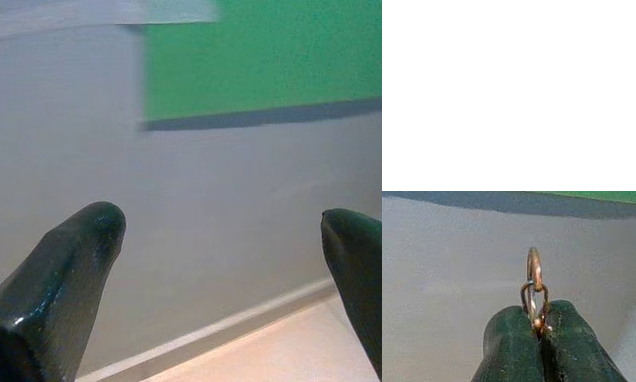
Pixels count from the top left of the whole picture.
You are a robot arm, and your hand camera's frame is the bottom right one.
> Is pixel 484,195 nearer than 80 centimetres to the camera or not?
Yes.
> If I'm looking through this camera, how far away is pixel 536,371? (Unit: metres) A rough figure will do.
About 0.07 metres.
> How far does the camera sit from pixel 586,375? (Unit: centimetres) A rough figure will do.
It's about 6 centimetres away.
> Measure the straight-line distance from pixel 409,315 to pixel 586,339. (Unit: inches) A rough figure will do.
Approximately 20 inches.
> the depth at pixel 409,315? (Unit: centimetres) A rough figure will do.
55 centimetres or so.
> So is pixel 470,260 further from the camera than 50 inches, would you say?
No.
